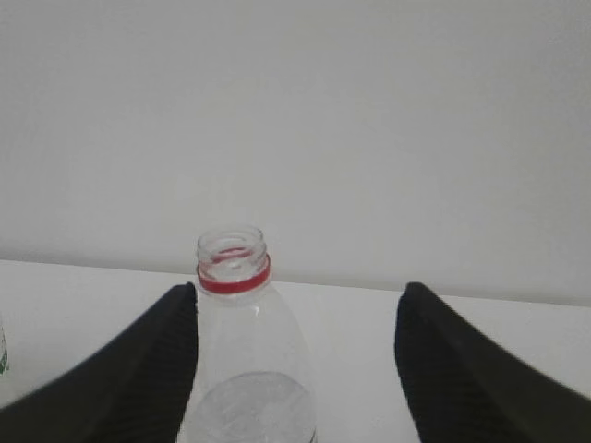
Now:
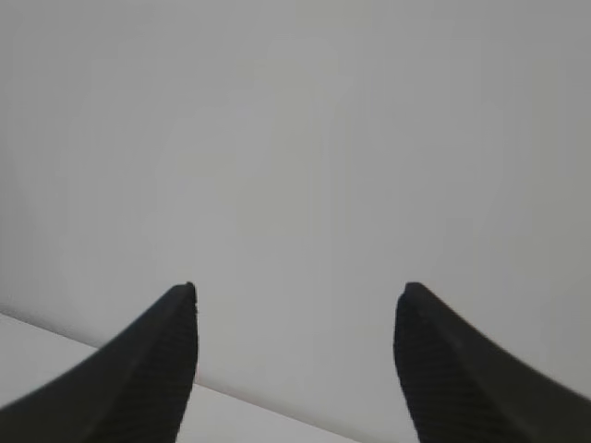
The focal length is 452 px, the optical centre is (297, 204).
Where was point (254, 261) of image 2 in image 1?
[156, 93]
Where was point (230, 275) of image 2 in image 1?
[131, 120]
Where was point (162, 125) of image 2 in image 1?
out of view
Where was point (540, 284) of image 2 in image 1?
[504, 29]
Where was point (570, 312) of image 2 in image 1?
[541, 57]
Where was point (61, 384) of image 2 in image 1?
on the gripper
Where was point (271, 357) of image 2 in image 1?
[205, 214]
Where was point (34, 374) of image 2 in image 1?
out of view
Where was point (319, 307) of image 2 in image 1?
[248, 134]
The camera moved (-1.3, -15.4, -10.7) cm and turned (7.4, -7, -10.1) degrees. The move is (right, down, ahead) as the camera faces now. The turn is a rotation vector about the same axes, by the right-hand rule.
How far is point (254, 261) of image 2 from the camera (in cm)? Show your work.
Same point in image 1: (156, 93)
Lens distortion: small
With the camera's turn undone = (156, 93) rotated by (-7.4, 7, 10.1) degrees = (232, 138)
Disparity in y = 138 − 261 = -123 px
Pixels from centre = 138 − 204 = -66 px
Depth = (focal length × move down − pixels from centre × move ahead) ÷ disparity = (452 × (-15.4) − (-66) × (-10.7)) ÷ (-123) = (-6960.8 − 706.2) ÷ (-123) = -7667 ÷ (-123) = 62.3 cm
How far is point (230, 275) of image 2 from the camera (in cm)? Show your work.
Same point in image 1: (131, 120)
Lens distortion: small
With the camera's turn undone = (131, 120) rotated by (-7.4, 7, 10.1) degrees = (205, 159)
Disparity in y = 159 − 275 = -116 px
Pixels from centre = 159 − 204 = -45 px
Depth = (focal length × move down − pixels from centre × move ahead) ÷ disparity = (452 × (-15.4) − (-45) × (-10.7)) ÷ (-116) = (-6960.8 − 481.5) ÷ (-116) = -7442.3 ÷ (-116) = 64.2 cm
